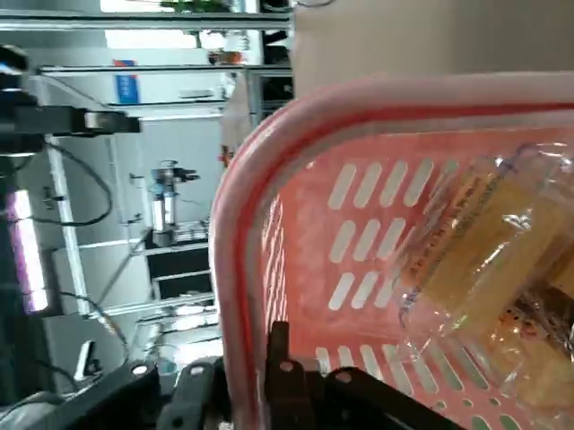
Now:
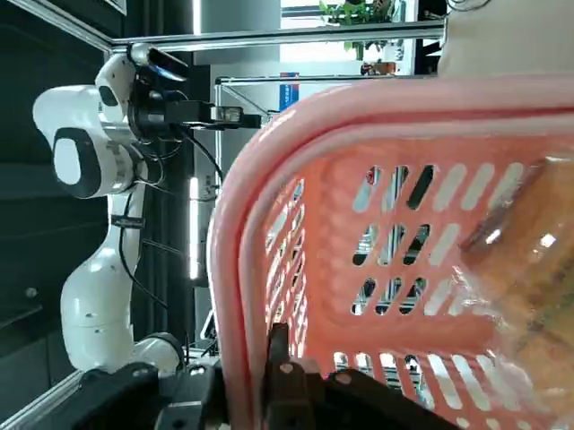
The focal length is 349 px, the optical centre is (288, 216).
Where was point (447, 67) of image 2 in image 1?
[299, 59]
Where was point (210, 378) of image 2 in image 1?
on the gripper
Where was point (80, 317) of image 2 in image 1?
out of view
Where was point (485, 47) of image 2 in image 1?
[337, 42]
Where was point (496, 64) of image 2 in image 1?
[350, 58]
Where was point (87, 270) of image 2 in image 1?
out of view
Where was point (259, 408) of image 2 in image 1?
on the gripper
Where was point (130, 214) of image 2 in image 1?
out of view
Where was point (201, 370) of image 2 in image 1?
on the gripper
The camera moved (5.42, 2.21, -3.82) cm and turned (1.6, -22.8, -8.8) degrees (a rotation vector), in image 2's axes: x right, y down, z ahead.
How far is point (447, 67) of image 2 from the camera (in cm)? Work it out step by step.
In image 1: (299, 59)
Lens distortion: small
Without the rotation = (299, 59) rotated by (-1.6, 22.8, 8.8) degrees = (473, 69)
Disparity in x = 473 - 447 = 26 px
Pixels from centre = 473 - 288 = 185 px
Depth = (focal length × move right - pixels from centre × move ahead) / disparity = (349 × 5.42 - 185 × (-3.82)) / 26 = (1891.58 - (-706.7)) / 26 = 2598.28 / 26 = 99.9 cm
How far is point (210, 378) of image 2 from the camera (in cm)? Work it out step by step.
In image 1: it moves with the camera, so can't triangulate
Estimated depth ≈ 10.3 cm
